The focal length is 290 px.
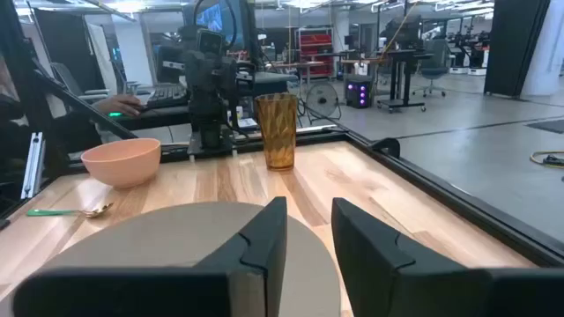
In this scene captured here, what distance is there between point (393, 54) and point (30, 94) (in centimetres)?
463.6

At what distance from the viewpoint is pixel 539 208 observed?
1931mm

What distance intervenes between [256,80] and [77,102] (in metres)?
0.642

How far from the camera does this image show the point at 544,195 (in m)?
2.084

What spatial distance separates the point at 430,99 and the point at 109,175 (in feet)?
19.054

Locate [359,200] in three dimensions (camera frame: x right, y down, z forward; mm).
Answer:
(131, 68, 484)

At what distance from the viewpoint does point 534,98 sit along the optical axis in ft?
16.977

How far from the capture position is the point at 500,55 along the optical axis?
4974mm

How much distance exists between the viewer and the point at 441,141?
3.293m

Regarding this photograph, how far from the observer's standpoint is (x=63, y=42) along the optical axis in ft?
10.275

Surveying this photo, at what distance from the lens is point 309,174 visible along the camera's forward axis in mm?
595

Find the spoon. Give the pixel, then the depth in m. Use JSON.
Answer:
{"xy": [67, 211], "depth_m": 0.497}

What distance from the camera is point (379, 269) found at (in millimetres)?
66

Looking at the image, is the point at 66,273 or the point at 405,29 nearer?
the point at 66,273

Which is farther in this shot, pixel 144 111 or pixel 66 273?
pixel 144 111

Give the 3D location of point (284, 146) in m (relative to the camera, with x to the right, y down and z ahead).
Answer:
(0.004, -0.029, 0.608)

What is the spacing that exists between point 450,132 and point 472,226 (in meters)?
3.723

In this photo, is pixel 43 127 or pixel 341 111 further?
pixel 341 111
